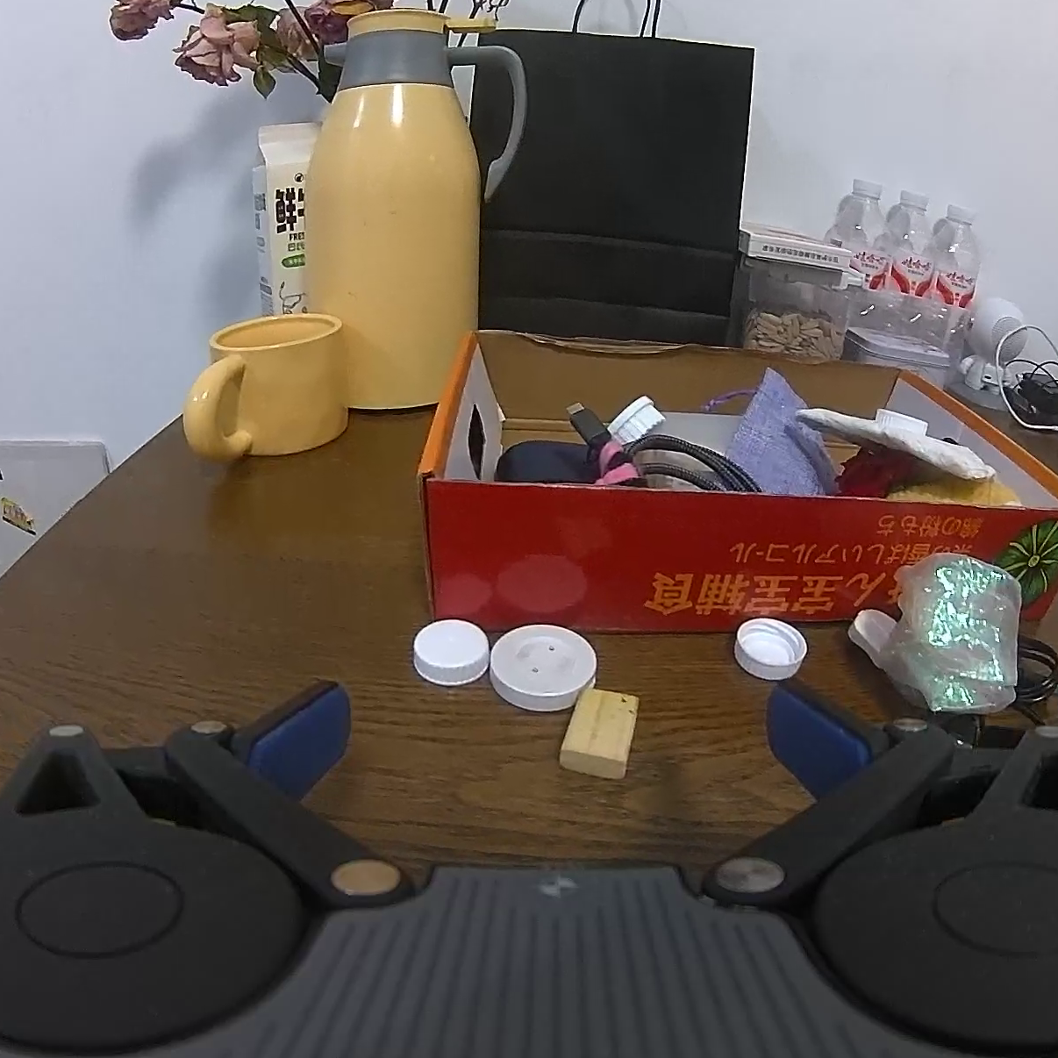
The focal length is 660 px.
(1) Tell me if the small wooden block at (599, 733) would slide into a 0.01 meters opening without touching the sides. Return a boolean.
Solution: False
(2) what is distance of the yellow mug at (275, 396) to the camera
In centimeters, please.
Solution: 38.8 centimeters
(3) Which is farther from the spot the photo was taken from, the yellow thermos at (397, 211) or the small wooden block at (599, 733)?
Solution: The yellow thermos
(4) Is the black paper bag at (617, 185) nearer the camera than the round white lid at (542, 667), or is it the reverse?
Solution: The round white lid
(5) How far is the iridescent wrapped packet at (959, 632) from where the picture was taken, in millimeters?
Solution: 209 millimeters
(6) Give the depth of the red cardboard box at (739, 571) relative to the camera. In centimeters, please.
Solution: 25.6 centimeters
